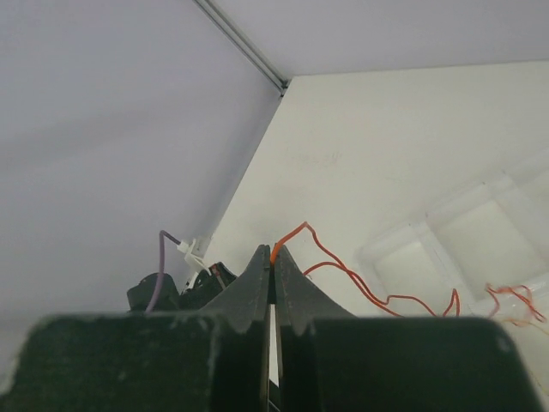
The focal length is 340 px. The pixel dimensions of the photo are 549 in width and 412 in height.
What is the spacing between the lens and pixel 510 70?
58.1 centimetres

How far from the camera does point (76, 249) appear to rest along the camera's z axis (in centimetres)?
75.2

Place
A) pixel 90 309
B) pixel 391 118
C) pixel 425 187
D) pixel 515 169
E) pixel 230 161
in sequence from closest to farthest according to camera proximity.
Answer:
pixel 515 169 < pixel 425 187 < pixel 391 118 < pixel 90 309 < pixel 230 161

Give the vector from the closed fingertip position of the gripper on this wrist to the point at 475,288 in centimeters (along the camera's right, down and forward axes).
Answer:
(29.2, 9.6, 33.2)

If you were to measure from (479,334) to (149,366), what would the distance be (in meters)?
0.031

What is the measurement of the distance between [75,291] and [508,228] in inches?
34.30

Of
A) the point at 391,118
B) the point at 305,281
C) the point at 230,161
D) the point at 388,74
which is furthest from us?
the point at 230,161

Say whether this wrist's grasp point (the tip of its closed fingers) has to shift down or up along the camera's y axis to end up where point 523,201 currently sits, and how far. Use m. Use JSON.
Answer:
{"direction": "up", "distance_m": 0.030}

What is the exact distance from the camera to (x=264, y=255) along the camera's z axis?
128mm

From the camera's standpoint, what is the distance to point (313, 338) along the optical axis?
3.3 centimetres

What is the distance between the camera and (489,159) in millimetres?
546

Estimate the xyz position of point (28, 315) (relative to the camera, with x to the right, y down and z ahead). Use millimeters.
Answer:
(-535, 227, 718)

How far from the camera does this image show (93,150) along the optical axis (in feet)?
2.382

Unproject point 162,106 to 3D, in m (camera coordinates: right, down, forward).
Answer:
(-0.273, -0.250, 0.804)

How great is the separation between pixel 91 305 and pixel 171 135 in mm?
460

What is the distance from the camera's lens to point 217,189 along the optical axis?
3.181 feet

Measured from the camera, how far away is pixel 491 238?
0.496 metres

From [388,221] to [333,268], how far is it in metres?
0.136

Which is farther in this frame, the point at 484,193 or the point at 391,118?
the point at 391,118

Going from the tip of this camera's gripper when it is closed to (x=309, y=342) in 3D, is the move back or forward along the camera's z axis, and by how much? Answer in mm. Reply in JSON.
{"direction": "back", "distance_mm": 114}

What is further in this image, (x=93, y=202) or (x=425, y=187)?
(x=93, y=202)

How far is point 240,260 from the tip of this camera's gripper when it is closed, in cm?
67.3

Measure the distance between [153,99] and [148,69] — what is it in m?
0.068

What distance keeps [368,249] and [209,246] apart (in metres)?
0.470

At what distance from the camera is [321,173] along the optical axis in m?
0.757

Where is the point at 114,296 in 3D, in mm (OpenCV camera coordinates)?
(-406, 216, 838)

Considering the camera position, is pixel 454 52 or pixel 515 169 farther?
pixel 454 52
